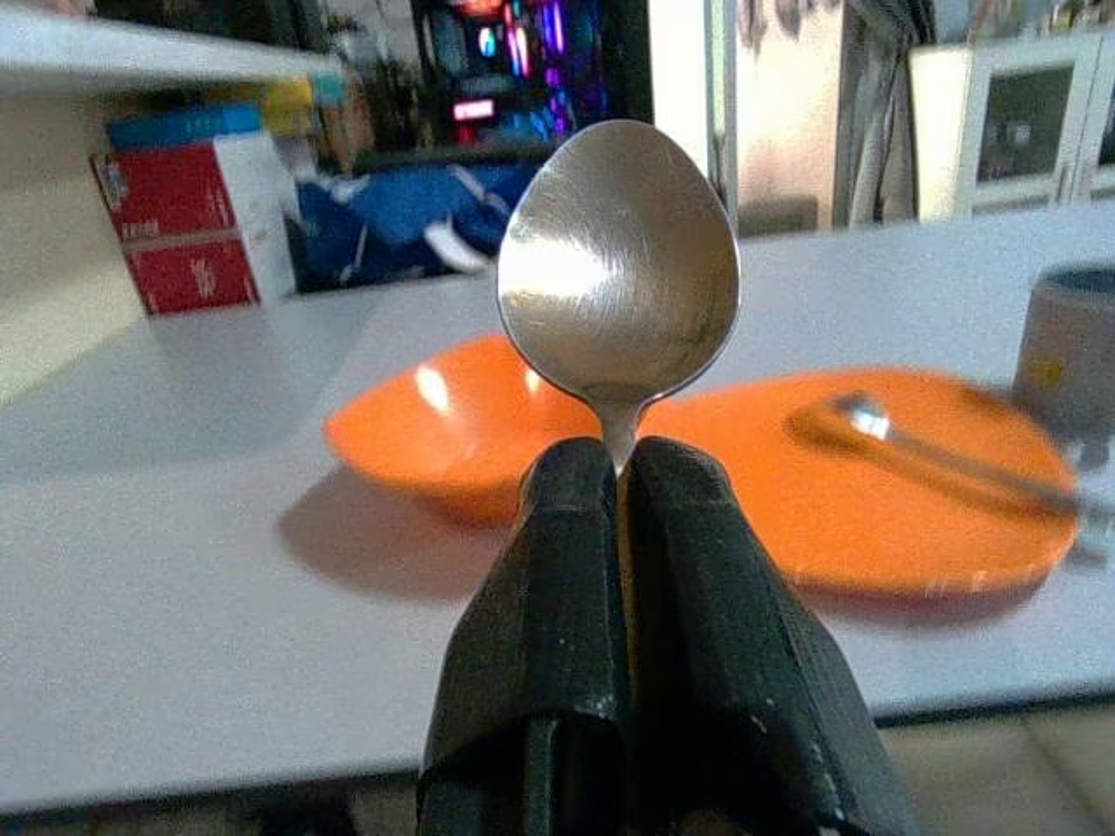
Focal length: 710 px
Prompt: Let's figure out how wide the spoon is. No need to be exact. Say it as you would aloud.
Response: Five centimetres.

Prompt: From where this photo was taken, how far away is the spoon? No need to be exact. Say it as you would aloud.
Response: Thirteen centimetres.

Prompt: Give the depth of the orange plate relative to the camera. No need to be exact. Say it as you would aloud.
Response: Thirty-eight centimetres.

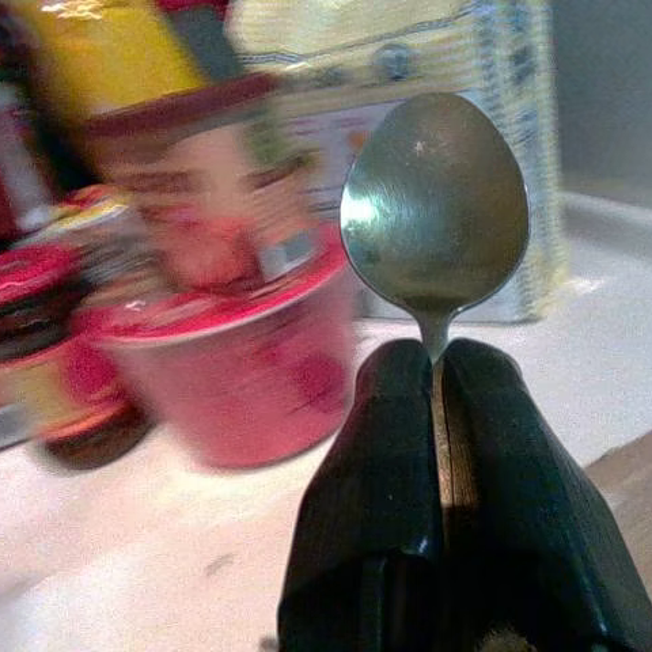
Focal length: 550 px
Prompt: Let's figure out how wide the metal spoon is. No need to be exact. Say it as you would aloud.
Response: Five centimetres.

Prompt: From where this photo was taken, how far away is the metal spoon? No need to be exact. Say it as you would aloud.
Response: Twelve centimetres.

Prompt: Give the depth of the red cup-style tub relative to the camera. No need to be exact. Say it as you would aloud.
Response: Twenty-three centimetres.

